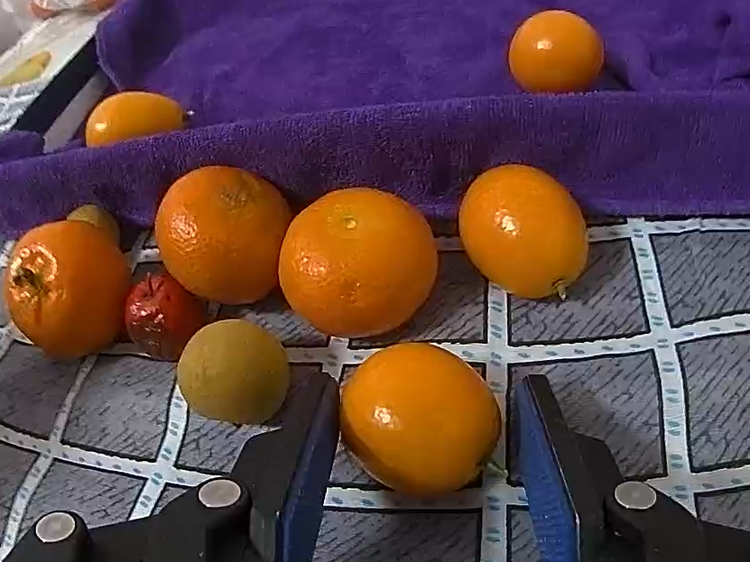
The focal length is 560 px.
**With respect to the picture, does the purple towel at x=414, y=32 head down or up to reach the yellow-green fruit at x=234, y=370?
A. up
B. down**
B. down

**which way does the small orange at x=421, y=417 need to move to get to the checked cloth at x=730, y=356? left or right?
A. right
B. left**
A. right

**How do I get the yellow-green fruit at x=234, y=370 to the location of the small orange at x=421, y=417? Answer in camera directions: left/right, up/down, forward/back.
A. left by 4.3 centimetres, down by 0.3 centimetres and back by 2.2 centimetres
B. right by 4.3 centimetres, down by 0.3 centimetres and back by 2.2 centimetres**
B. right by 4.3 centimetres, down by 0.3 centimetres and back by 2.2 centimetres

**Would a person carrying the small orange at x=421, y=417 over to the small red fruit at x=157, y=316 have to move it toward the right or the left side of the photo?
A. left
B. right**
A. left

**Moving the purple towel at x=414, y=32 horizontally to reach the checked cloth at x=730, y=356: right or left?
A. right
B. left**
A. right

